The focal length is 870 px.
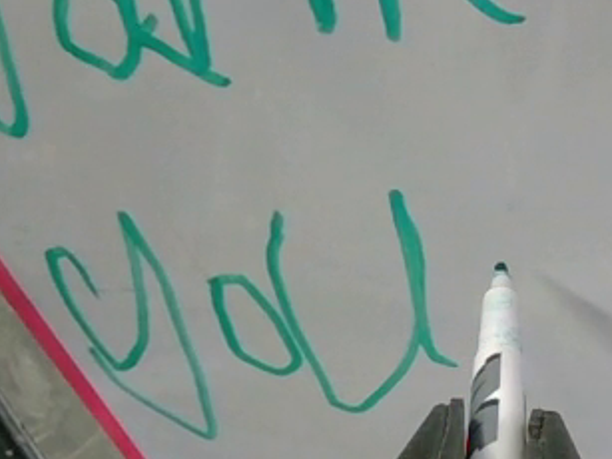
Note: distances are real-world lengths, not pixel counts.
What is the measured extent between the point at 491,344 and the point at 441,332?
5.6cm

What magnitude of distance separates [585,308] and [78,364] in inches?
5.70

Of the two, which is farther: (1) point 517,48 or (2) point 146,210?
(2) point 146,210

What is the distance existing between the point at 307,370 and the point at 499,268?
0.068 m

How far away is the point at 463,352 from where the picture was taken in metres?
0.215

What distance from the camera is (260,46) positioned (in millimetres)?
184

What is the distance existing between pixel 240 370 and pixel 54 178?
0.067 meters

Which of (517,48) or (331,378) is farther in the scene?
(331,378)

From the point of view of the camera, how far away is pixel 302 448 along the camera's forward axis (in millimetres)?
261

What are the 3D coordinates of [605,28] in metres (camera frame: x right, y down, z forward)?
(0.055, -0.038, 0.158)

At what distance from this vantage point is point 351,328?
0.222 meters

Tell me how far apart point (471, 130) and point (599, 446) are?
102 millimetres

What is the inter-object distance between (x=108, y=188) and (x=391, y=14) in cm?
8.4

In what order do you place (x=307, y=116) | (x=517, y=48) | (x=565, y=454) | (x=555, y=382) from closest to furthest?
(x=565, y=454) < (x=517, y=48) < (x=307, y=116) < (x=555, y=382)

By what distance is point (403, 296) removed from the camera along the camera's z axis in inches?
8.25

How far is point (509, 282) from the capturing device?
0.191 meters

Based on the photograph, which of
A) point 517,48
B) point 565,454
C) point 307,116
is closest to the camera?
point 565,454

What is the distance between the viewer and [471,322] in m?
0.207

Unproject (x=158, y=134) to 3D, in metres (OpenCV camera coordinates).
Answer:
(-0.030, -0.020, 0.206)

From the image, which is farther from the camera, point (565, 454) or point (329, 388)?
point (329, 388)

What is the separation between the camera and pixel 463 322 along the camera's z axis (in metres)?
0.208

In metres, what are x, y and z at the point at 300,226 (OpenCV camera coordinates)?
(-0.001, 0.000, 0.208)

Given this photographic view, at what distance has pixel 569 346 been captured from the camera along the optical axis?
203 millimetres
